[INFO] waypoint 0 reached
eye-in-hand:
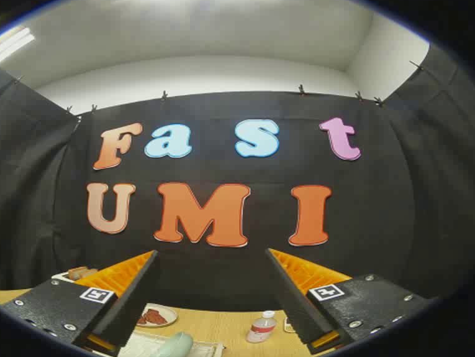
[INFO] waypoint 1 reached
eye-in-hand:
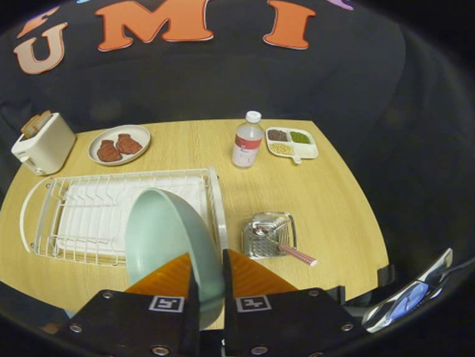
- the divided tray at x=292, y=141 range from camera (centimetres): 54.8
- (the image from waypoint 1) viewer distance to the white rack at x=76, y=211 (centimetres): 32.4
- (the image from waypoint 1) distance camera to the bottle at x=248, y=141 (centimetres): 40.6
